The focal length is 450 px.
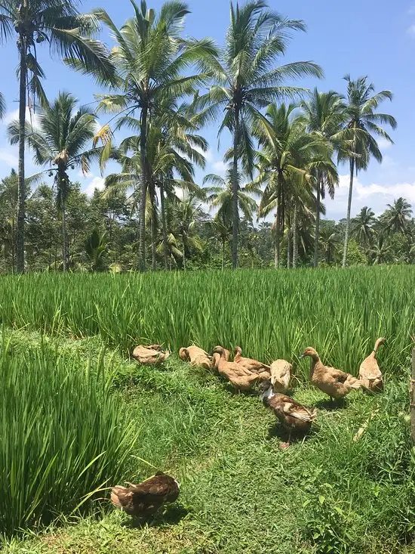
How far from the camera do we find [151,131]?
20.0m

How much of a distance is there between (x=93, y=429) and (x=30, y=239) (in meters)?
25.2

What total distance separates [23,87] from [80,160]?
783 centimetres

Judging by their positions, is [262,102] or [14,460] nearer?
[14,460]

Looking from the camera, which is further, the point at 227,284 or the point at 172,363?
the point at 227,284

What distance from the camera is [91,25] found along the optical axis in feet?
47.4

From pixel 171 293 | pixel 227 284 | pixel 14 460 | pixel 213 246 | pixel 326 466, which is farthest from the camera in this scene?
pixel 213 246

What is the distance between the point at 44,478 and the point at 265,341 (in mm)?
2462

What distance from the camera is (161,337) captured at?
4.73 metres

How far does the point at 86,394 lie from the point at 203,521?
3.09 feet

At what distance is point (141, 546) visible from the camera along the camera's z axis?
7.04 ft

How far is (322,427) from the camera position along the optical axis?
298 centimetres

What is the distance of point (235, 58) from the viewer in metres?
16.8

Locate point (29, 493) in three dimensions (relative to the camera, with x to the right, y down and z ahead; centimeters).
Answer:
(-86, 105, 215)

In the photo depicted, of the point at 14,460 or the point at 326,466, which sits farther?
the point at 326,466

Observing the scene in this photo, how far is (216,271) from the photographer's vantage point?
10844mm

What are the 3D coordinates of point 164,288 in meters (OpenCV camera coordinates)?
(-0.63, 0.16, 6.43)

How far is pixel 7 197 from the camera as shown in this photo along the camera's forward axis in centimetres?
2395

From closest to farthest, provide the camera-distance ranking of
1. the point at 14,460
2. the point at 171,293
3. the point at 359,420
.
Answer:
the point at 14,460
the point at 359,420
the point at 171,293

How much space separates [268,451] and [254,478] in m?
0.30

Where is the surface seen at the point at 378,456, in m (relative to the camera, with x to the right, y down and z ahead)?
(0.94, 0.98, 2.45)

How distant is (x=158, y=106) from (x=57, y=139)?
6.94m

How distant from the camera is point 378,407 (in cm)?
296
